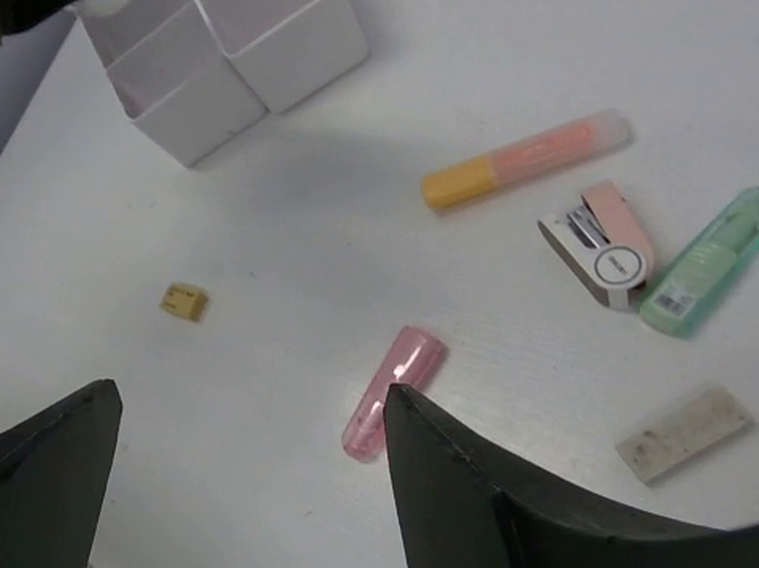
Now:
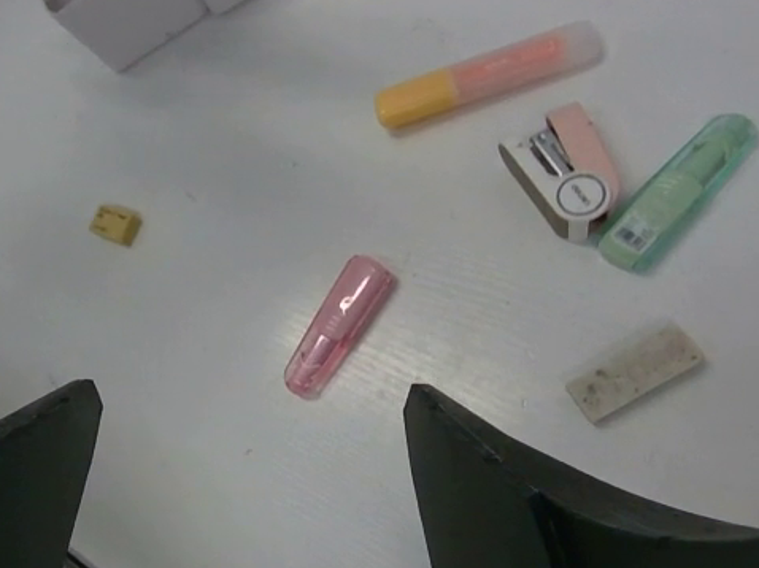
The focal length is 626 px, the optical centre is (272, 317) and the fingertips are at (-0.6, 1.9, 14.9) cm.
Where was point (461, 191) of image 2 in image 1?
[504, 264]
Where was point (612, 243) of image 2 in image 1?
[652, 309]
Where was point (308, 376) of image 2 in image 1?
[365, 440]
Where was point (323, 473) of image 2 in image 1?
[380, 534]
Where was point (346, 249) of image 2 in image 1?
[398, 321]
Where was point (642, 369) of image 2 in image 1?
[689, 430]
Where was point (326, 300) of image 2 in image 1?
[380, 369]
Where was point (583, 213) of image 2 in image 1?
[621, 282]
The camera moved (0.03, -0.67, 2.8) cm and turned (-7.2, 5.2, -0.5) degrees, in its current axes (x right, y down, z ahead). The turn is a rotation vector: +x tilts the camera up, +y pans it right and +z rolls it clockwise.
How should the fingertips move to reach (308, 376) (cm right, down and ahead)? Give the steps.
Same point in image 1: (365, 440)
Lens distortion: small
Without the rotation = (365, 440) rotated by (7.2, -5.2, 0.5) degrees = (306, 360)
Parallax in y = 360 - 376 = -16 px
Pixels from centre = 360 - 317 = 43 px
Depth = (focal length * move down - pixels from centre * move ahead) / parallax = (626 * (-0.67) - 43 * 2.8) / (-16) = (-419.42 - 120.4) / (-16) = -539.82 / (-16) = 33.7 cm
Right of the camera = (x - centre x) * depth / focal length = (308 - 272) * 33.7 / 626 = 1.9 cm
Down from the camera = (y - centre y) * depth / focal length = (376 - 317) * 33.7 / 626 = 3.2 cm
Offset = (right, down, depth) - fingertips = (1.9, 3.2, 33.7) - (-0.6, 1.9, 14.9) = (2.5, 1.3, 18.8) cm
Between the fingers? no
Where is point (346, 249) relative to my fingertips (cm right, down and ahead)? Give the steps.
Same point in image 1: (398, 321)
Lens distortion: small
Without the rotation = (398, 321) rotated by (7.2, -5.2, 0.5) degrees = (341, 243)
Parallax in y = 243 - 249 = -6 px, too small to triangulate
Depth: about 36.2 cm
Right of the camera = (x - centre x) * depth / focal length = (346 - 272) * 36.2 / 626 = 4.3 cm
Down from the camera = (y - centre y) * depth / focal length = (249 - 317) * 36.2 / 626 = -3.9 cm
Offset = (right, down, depth) - fingertips = (4.3, -3.9, 36.2) - (-0.6, 1.9, 14.9) = (4.9, -5.8, 21.3) cm
Between the fingers? no
